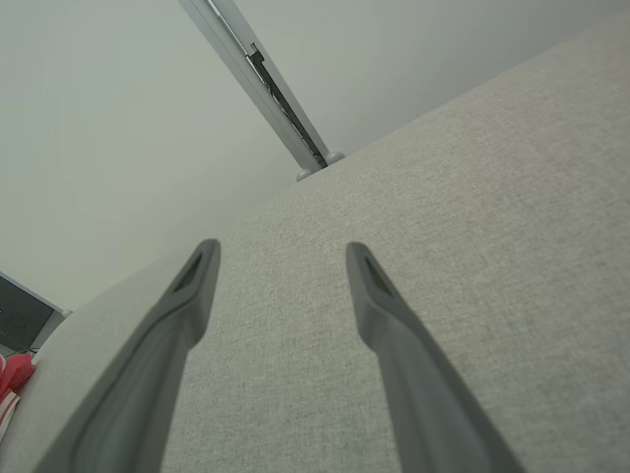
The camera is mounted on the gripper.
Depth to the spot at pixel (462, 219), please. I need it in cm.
21.5 centimetres
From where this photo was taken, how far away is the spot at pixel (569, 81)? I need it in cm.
26.1 centimetres
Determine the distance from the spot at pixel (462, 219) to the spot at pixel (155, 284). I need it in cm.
38.8 centimetres
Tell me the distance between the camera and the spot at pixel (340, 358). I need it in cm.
19.2 centimetres
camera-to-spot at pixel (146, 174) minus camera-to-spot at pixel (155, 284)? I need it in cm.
28.4 centimetres
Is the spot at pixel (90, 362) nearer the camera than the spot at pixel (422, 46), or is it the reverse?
The spot at pixel (90, 362)
